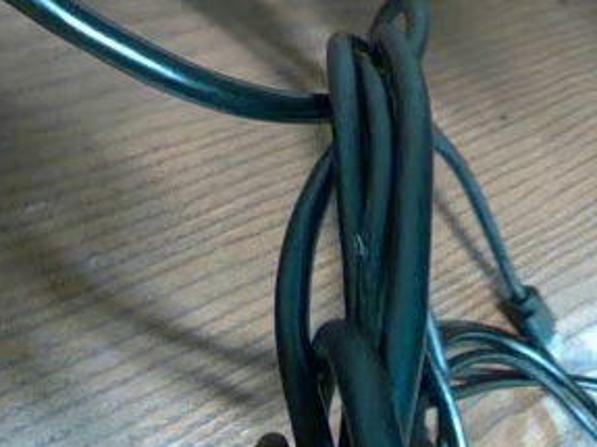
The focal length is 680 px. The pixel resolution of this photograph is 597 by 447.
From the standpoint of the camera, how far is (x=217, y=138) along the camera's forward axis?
0.185m

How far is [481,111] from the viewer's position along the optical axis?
243 mm

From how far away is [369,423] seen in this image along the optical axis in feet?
0.239

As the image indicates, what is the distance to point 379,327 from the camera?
0.268 ft

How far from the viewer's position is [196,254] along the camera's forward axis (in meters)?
0.177

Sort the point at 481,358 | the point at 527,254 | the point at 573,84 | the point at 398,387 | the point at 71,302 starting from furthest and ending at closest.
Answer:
1. the point at 573,84
2. the point at 527,254
3. the point at 481,358
4. the point at 71,302
5. the point at 398,387

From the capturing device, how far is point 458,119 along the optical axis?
236 mm

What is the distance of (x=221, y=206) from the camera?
183mm

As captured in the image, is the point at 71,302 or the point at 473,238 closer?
the point at 71,302

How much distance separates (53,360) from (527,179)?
17.8 centimetres

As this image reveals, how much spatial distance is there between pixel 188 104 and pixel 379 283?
0.112 m

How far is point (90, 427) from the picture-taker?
15.7cm

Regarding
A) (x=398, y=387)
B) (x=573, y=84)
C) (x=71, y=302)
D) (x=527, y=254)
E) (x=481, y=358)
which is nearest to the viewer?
(x=398, y=387)

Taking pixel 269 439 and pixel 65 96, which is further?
pixel 65 96

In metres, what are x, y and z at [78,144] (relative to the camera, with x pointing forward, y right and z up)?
(0.165, -0.052, 0.019)

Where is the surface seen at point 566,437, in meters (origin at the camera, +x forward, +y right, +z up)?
(0.244, 0.101, -0.081)

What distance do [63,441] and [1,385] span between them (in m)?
0.019

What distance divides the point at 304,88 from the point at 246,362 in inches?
3.22

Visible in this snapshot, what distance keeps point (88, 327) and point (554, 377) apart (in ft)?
0.533

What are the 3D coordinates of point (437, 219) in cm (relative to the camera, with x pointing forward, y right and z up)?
(22.4, 4.7, 0.1)

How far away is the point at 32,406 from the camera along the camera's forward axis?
152mm

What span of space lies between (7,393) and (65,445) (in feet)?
0.057

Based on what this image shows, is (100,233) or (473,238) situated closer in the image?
(100,233)
